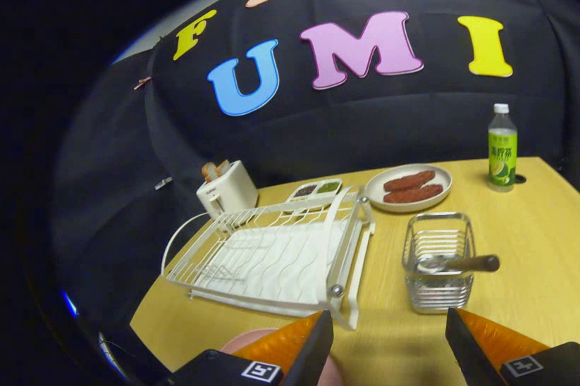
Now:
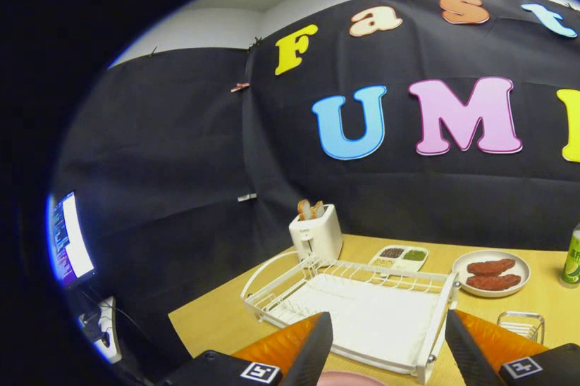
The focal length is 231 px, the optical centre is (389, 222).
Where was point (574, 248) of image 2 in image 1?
[494, 145]
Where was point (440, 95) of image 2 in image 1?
[332, 34]
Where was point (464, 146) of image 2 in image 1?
[362, 73]
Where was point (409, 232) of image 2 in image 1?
[322, 169]
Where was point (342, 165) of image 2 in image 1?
[244, 121]
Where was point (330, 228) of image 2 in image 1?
[238, 182]
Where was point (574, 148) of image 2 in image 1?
[481, 63]
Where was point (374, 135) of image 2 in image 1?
[269, 84]
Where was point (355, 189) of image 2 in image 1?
[261, 141]
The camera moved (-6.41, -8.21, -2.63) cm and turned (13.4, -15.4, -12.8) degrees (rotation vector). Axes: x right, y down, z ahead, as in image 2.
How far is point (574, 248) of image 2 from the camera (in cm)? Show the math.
Same point in image 1: (494, 145)
Lens distortion: too large to triangulate
Depth by eye ≈ 37.3 cm
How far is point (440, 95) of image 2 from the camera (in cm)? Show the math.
Same point in image 1: (332, 34)
Lens distortion: too large to triangulate
Depth by eye ≈ 62.8 cm
